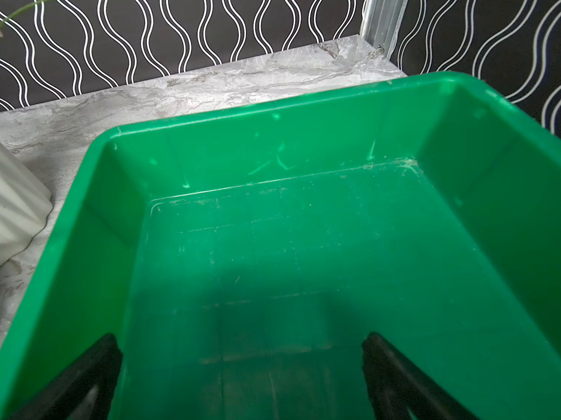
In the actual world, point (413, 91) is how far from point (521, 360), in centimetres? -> 14.7 centimetres
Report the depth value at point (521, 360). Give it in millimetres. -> 136 millimetres
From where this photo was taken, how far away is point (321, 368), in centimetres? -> 13.1 centimetres
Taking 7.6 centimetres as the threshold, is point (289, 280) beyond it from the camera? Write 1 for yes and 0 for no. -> 1
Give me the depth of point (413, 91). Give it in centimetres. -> 17.5 centimetres
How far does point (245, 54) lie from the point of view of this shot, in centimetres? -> 36.9 centimetres
